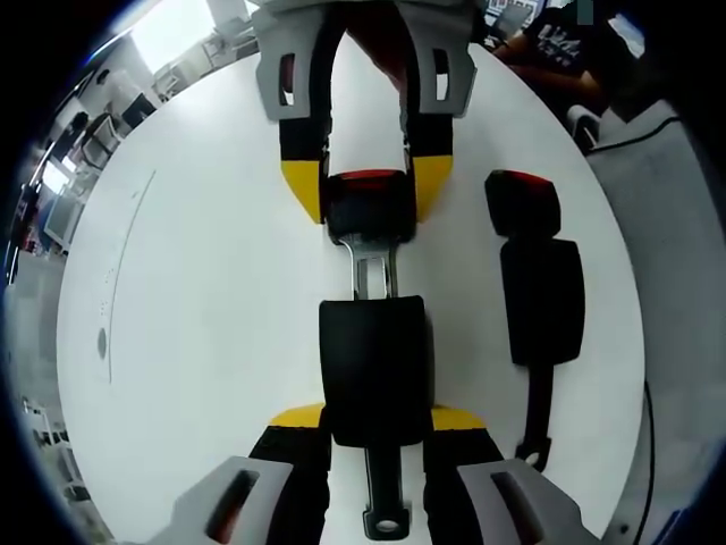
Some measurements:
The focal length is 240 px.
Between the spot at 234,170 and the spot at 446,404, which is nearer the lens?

spot at 446,404

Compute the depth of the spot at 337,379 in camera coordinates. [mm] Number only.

104

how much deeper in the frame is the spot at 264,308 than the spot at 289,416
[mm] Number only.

59

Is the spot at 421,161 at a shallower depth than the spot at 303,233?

Yep

